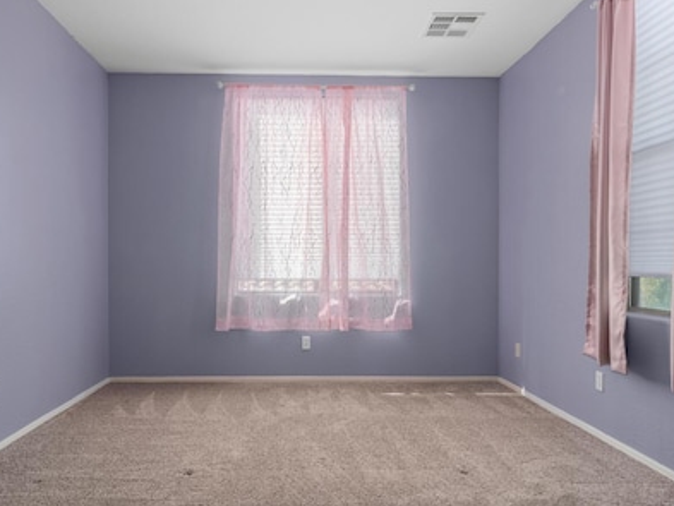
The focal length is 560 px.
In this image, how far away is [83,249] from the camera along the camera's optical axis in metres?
4.08

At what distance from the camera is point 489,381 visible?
4.76m

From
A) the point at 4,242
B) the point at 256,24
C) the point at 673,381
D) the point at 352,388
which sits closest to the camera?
the point at 673,381

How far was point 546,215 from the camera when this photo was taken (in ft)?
13.2

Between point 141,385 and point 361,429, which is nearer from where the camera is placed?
point 361,429

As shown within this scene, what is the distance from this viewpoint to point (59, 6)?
341 cm

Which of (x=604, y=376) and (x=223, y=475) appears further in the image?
(x=604, y=376)

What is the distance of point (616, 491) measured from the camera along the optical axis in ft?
8.10

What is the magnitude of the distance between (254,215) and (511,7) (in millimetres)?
2356

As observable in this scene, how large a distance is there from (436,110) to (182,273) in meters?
2.57

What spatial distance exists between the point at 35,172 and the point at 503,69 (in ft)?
12.0

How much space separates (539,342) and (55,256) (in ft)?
11.2

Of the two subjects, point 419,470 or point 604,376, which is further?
point 604,376

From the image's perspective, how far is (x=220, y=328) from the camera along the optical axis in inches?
179

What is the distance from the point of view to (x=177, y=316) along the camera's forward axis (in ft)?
15.2

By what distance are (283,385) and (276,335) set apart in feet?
1.40

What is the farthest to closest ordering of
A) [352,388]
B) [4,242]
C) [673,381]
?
[352,388] > [4,242] > [673,381]

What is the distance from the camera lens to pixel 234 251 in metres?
4.54

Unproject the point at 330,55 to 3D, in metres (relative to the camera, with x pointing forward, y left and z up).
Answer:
(4.32, 0.06, 1.51)

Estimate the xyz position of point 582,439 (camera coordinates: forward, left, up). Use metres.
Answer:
(3.20, -1.37, -1.06)

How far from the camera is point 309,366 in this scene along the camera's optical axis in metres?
4.70

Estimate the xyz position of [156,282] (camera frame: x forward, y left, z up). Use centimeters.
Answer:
(463, 153, -25)

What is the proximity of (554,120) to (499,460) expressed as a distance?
90.5 inches
